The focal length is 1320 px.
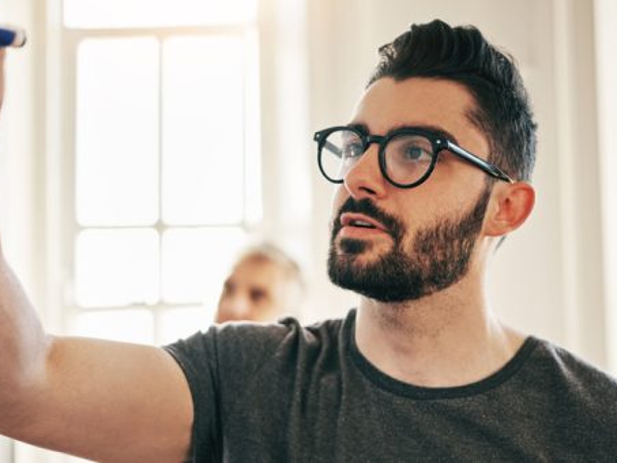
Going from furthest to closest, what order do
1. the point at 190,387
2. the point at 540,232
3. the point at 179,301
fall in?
the point at 179,301 > the point at 540,232 > the point at 190,387

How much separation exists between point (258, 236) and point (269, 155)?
0.61 ft

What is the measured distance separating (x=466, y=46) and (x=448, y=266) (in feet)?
0.92

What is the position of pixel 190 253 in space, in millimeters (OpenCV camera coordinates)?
(-271, 51, 3038)

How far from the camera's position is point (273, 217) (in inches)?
119

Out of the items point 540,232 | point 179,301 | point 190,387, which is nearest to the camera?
point 190,387

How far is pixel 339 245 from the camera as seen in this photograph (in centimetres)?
139

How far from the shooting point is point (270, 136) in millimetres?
3027

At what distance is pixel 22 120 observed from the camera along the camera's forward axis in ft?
9.38

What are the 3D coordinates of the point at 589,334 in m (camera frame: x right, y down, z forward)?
(0.53, 0.19, 2.48)

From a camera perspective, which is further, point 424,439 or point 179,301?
point 179,301

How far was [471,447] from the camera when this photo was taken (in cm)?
132

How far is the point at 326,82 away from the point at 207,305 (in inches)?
22.6

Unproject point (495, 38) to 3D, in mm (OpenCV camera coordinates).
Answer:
(365, -377, 2584)

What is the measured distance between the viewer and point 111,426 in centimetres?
116

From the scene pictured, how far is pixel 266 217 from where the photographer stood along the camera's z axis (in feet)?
9.91

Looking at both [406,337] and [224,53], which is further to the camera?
[224,53]

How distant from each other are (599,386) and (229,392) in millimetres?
390

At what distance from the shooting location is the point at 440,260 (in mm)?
1418

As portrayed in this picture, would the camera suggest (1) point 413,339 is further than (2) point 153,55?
No

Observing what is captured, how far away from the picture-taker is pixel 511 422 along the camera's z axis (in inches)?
52.6

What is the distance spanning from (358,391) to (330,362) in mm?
65

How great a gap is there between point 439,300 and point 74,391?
0.46 metres
